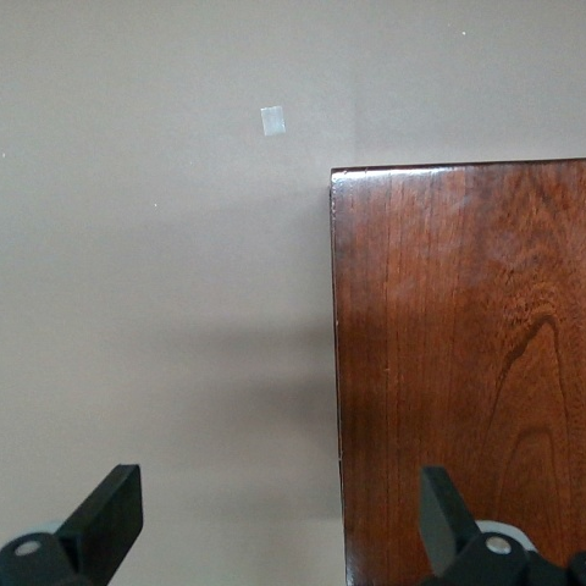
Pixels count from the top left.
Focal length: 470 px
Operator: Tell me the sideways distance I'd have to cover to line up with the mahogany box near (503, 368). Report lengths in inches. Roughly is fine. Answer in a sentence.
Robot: Measured sideways from the fingers, the position of the mahogany box near (503, 368) is 6in right.
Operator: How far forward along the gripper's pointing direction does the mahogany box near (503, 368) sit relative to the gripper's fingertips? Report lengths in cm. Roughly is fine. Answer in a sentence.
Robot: To be level with the mahogany box near (503, 368), the gripper must still advance 19cm.
